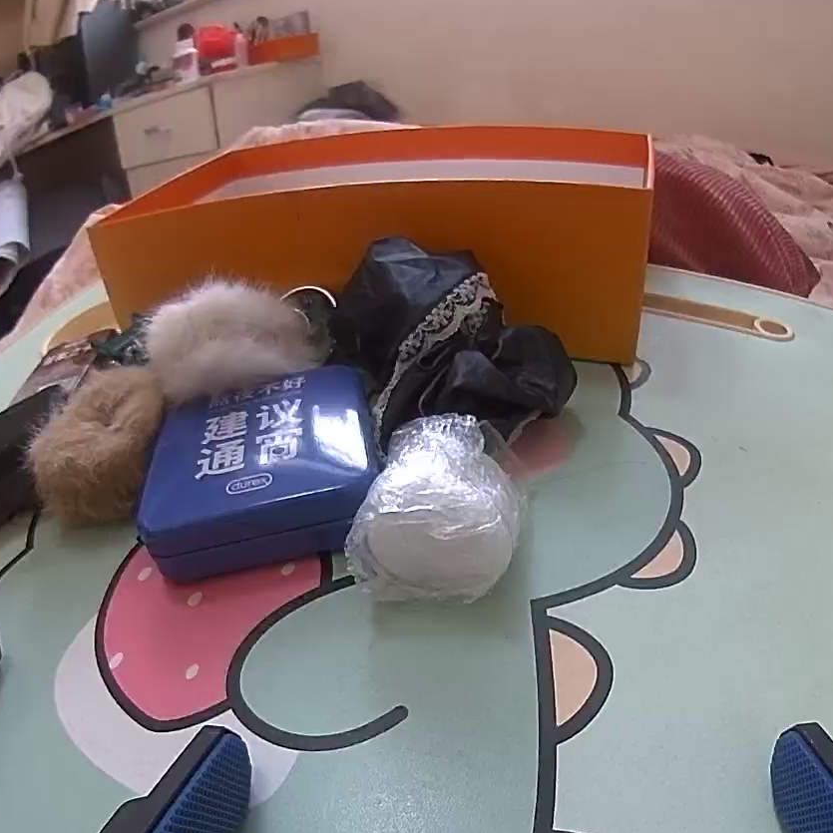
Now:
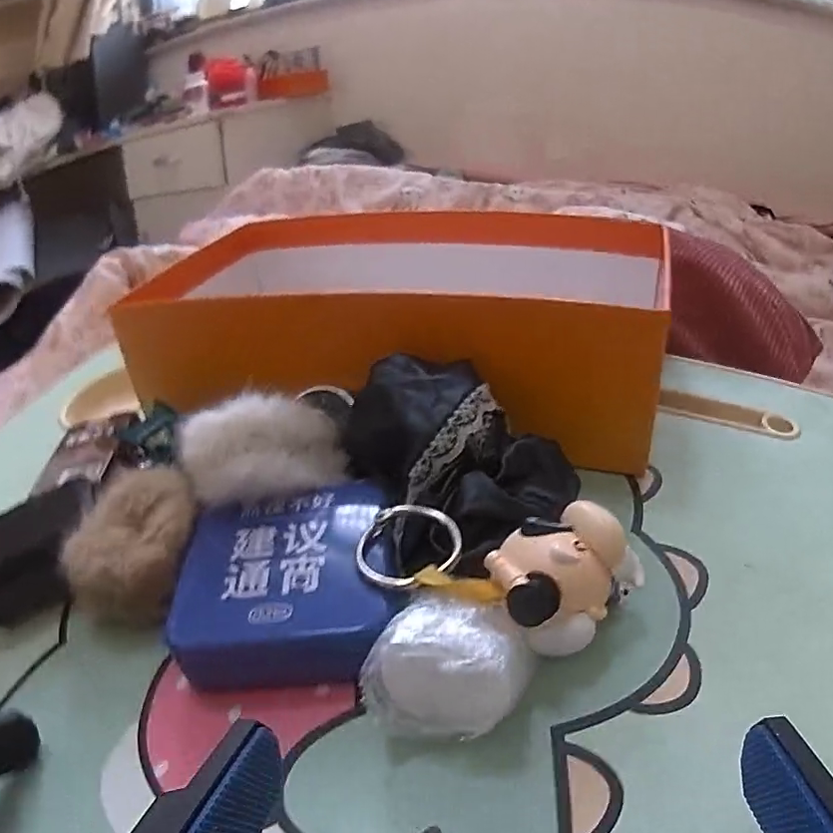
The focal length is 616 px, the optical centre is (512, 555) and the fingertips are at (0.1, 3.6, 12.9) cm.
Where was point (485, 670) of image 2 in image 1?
[481, 534]
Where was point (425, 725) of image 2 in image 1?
[417, 589]
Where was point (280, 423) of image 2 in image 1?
[246, 308]
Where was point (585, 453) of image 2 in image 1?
[579, 345]
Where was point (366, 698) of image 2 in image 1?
[351, 569]
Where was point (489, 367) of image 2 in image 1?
[487, 257]
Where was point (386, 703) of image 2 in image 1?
[375, 569]
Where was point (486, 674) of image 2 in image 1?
[482, 538]
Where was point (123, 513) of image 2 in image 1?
[92, 407]
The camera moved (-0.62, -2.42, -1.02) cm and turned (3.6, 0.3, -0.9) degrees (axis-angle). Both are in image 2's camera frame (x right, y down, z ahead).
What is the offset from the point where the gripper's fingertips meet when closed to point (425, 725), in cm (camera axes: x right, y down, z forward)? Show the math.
Same point in image 1: (417, 589)
Lens distortion: small
Without the rotation = (417, 589) rotated by (-3.6, -0.3, 0.9) degrees = (412, 627)
Parallax in y = 627 − 725 = -98 px
Pixels from centre = 627 − 555 = 72 px
Depth = (focal length × move down − pixels from centre × move ahead) / parallax = (616 × (-2.42) − 72 × (-1.02)) / (-98) = (-1490.72 − (-73.44)) / (-98) = -1417.28 / (-98) = 14.5 cm
Right of the camera ≈ -2.1 cm
Down from the camera ≈ 4.2 cm
Offset = (right, down, depth) − fingertips = (-2.1, 4.2, 14.5) − (0.1, 3.6, 12.9) = (-2.2, 0.6, 1.6) cm
Between the fingers? maybe
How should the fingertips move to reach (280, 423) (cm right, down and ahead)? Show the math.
Same point in image 1: (246, 308)
Lens distortion: too large to triangulate
Depth by eye ≈ 17.9 cm
Right of the camera ≈ -7.2 cm
Down from the camera ≈ -4.1 cm
Offset = (right, down, depth) − fingertips = (-7.2, -4.1, 17.9) − (0.1, 3.6, 12.9) = (-7.3, -7.7, 5.0) cm
Between the fingers? no
